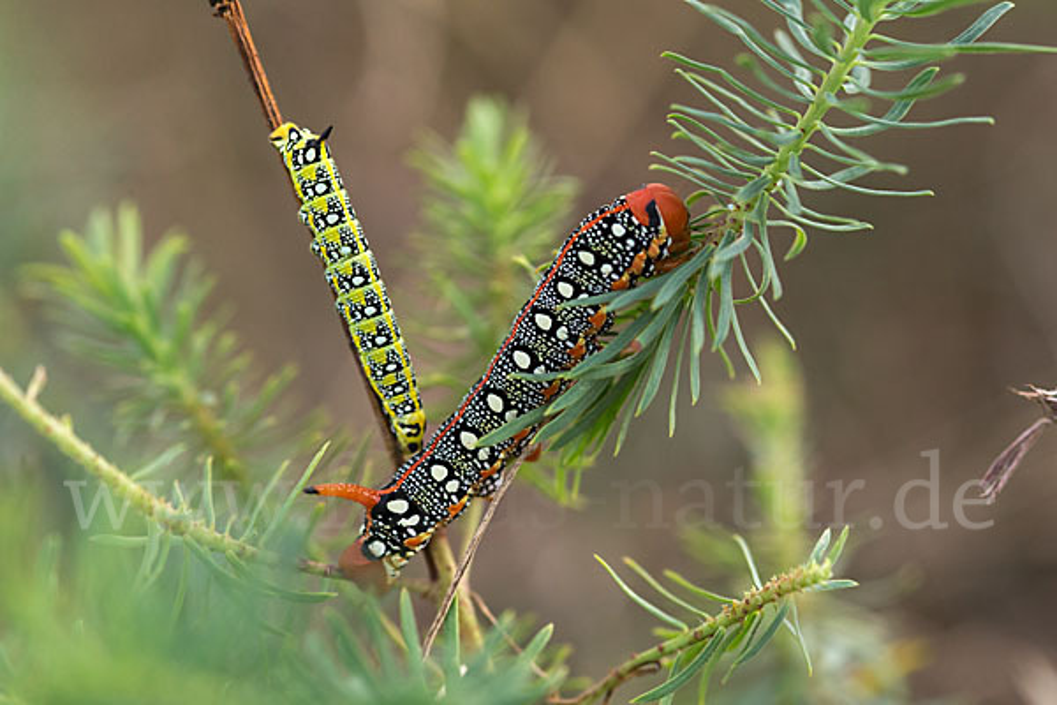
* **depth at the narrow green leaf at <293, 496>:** 16.1 centimetres
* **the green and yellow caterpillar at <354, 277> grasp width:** 0.7 centimetres
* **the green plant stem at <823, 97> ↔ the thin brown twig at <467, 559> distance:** 7.7 centimetres
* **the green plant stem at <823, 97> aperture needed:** 0.2 centimetres
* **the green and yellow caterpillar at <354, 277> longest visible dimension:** 5.7 centimetres
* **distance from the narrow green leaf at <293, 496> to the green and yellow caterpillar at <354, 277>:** 5.4 centimetres
